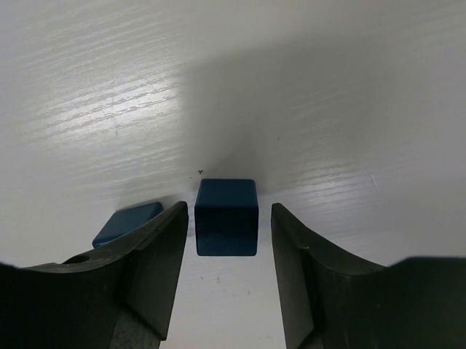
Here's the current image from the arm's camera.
<question>Looking at the image, how far left or right of the fingertips is the bluish cube at column 128, row 219? I need it in mm.</question>
<answer>53 to the left</answer>
<question>I need the distance between the fingertips and the dark blue cube at column 227, row 207. I need it in mm. Leave out the unit.</question>
<answer>18</answer>
